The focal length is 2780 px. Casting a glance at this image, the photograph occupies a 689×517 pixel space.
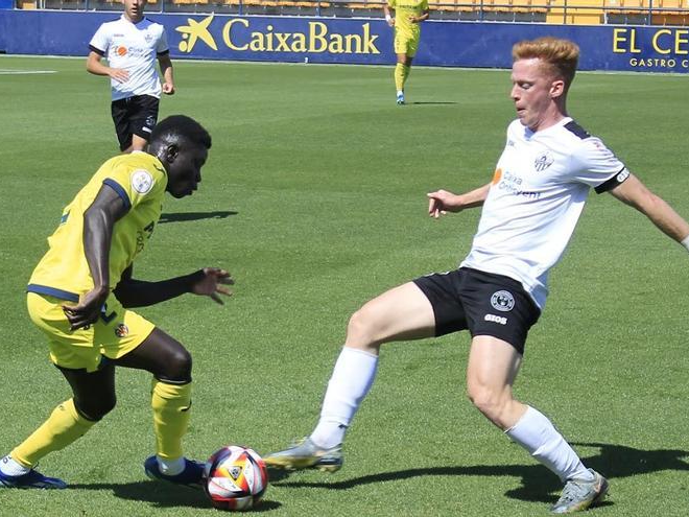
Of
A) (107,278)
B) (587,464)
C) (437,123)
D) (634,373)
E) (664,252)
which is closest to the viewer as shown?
(107,278)

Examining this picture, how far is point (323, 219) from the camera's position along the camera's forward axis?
85.3 feet

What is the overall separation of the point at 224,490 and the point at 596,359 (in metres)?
5.41

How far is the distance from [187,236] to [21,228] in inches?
59.6

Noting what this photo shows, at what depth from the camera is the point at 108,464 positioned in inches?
485

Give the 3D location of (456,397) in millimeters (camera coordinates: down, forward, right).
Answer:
(729, 14600, 589)

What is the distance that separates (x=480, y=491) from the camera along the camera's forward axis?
11.8m

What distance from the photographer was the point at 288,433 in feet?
43.6

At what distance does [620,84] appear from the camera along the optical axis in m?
65.6

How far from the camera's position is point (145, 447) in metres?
12.8

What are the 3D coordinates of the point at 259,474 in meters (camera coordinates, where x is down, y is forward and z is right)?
(0.88, 11.31, -0.35)

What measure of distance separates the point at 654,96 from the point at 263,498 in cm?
4627

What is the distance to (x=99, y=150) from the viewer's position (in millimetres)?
36042

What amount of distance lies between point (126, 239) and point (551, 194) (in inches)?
71.9

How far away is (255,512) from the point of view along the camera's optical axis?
11.3 metres

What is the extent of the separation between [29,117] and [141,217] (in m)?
33.9

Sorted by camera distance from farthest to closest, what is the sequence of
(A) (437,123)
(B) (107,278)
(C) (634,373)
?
1. (A) (437,123)
2. (C) (634,373)
3. (B) (107,278)

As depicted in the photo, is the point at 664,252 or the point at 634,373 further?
the point at 664,252

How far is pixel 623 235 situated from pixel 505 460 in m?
12.3

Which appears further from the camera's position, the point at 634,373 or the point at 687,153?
the point at 687,153

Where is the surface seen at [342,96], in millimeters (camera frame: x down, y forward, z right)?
(-3198, 55000, -31)

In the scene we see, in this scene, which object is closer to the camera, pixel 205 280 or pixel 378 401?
pixel 205 280

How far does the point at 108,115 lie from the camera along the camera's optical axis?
45545 mm
